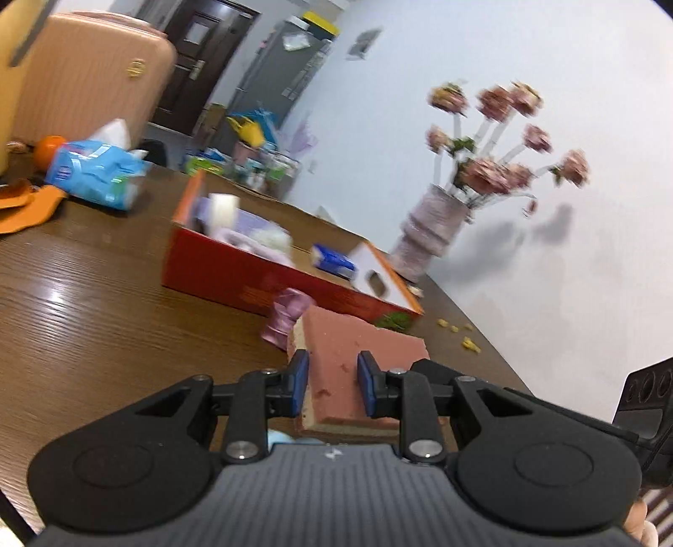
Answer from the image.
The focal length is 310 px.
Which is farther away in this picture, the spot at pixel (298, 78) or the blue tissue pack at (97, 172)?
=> spot at pixel (298, 78)
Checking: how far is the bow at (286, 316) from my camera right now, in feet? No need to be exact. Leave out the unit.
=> 1
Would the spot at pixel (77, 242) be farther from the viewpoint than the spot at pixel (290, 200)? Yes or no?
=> no
